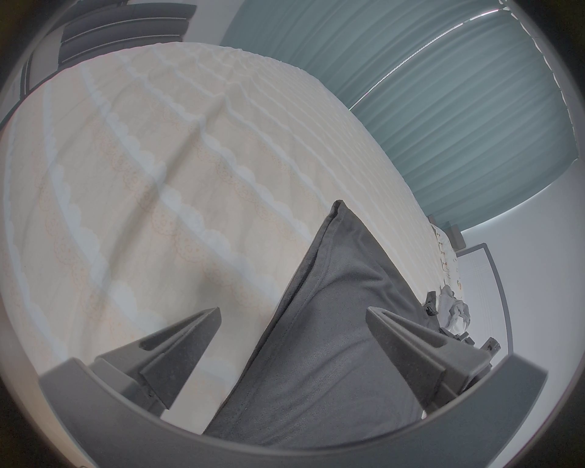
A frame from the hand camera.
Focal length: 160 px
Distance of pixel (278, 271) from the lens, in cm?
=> approximately 14.6 cm
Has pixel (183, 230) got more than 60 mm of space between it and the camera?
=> yes
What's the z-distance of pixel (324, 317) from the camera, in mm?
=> approximately 149 mm
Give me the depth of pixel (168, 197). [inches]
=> approximately 4.2 in
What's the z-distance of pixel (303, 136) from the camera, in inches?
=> approximately 11.1 in
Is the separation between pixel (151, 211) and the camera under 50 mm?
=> no
